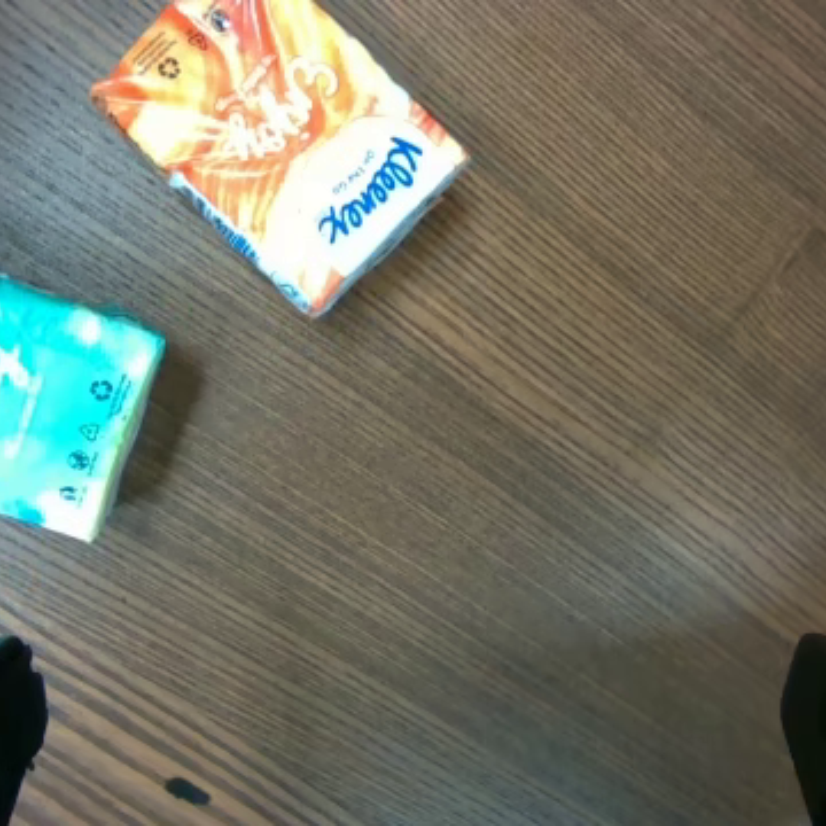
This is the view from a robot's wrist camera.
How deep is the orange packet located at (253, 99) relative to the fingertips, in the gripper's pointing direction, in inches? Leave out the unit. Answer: 4.3
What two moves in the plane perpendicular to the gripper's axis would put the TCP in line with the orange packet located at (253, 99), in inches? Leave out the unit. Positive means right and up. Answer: (-1.4, 2.5)
